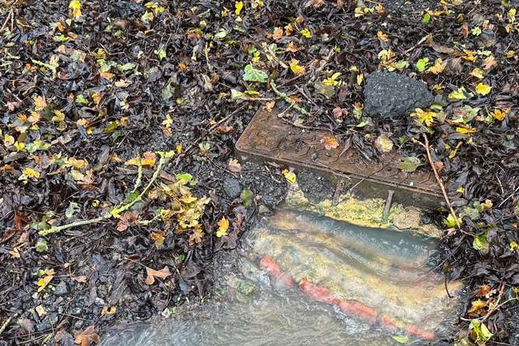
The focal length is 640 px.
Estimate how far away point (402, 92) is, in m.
3.41
